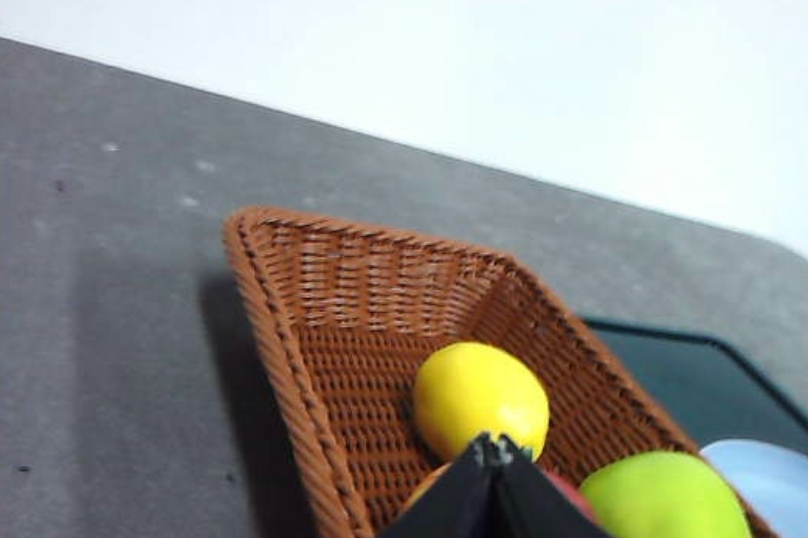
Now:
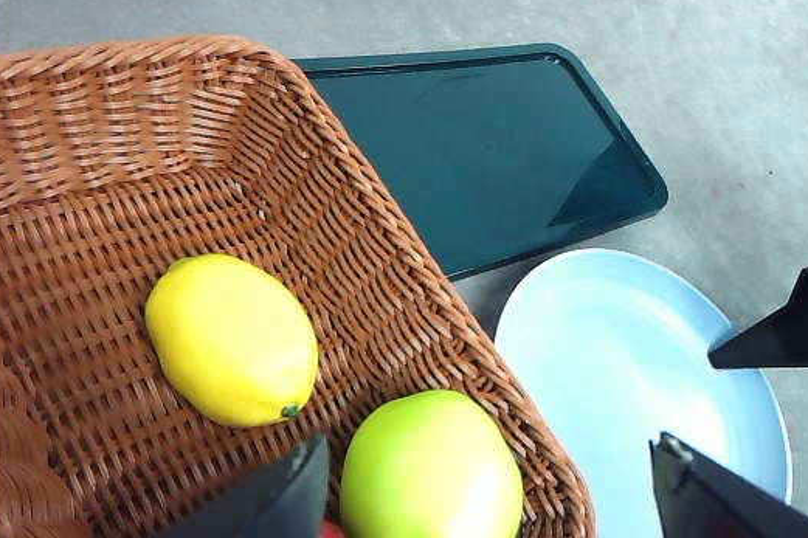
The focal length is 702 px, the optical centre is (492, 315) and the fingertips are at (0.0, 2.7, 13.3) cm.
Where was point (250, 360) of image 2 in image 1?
[499, 403]
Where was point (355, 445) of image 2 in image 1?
[589, 480]
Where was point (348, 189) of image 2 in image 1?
[567, 342]
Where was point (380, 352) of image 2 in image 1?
[590, 468]
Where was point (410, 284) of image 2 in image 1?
[621, 405]
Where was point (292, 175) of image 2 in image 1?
[518, 342]
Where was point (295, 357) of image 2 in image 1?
[535, 411]
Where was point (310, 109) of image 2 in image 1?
[541, 290]
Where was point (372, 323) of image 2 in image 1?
[586, 442]
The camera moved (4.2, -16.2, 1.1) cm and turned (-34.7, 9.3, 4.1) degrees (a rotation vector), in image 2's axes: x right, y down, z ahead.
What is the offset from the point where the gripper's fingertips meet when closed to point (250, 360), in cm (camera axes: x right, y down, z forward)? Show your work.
In image 1: (499, 403)
Lens distortion: small
With the camera's turn undone = (499, 403) rotated by (34.7, -9.3, -4.1) degrees = (364, -50)
Parallax in y = -50 - 360 = -410 px
Pixels from centre = -50 - 315 = -365 px
Depth = (focal length * move down - pixels from centre * move ahead) / parallax = (702 * (-16.2) - (-365) * 1.1) / (-410) = (-11372.4 - (-401.5)) / (-410) = -10970.9 / (-410) = 26.8 cm
Right of the camera = (x - centre x) * depth / focal length = (250 - 492) * 26.8 / 702 = -9.2 cm
Down from the camera = (y - centre y) * depth / focal length = (360 - 315) * 26.8 / 702 = 1.7 cm
Offset = (right, down, depth) - fingertips = (-9.2, 1.7, 26.8) - (0.0, 2.7, 13.3) = (-9.2, -1.0, 13.5) cm
Between the fingers? no
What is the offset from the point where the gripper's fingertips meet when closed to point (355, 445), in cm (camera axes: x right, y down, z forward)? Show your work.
In image 1: (589, 480)
Lens distortion: small
With the camera's turn undone = (589, 480) rotated by (34.7, -9.3, -4.1) degrees = (469, 35)
Parallax in y = 35 - 445 = -410 px
Pixels from centre = 35 - 315 = -280 px
Depth = (focal length * move down - pixels from centre * move ahead) / parallax = (702 * (-16.2) - (-280) * 1.1) / (-410) = (-11372.4 - (-308)) / (-410) = -11064.4 / (-410) = 27.0 cm
Right of the camera = (x - centre x) * depth / focal length = (355 - 492) * 27.0 / 702 = -5.3 cm
Down from the camera = (y - centre y) * depth / focal length = (445 - 315) * 27.0 / 702 = 5.0 cm
Offset = (right, down, depth) - fingertips = (-5.3, 5.0, 27.0) - (0.0, 2.7, 13.3) = (-5.3, 2.3, 13.7) cm
Between the fingers? no
